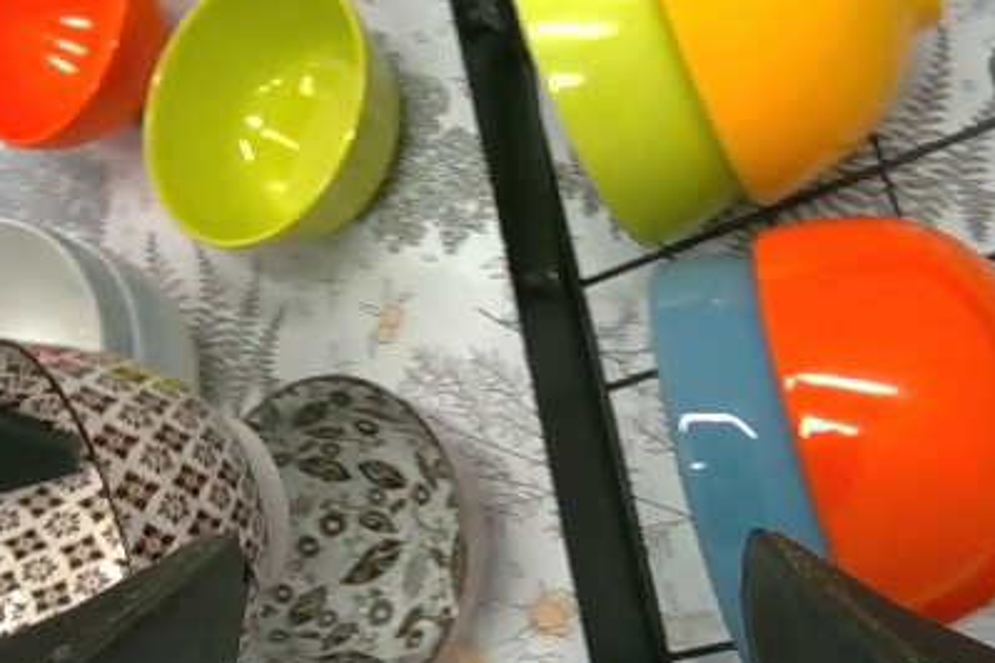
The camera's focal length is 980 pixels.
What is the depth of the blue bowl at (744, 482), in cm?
20.1
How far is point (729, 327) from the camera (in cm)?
21.7
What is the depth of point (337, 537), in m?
0.390
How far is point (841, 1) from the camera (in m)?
0.227
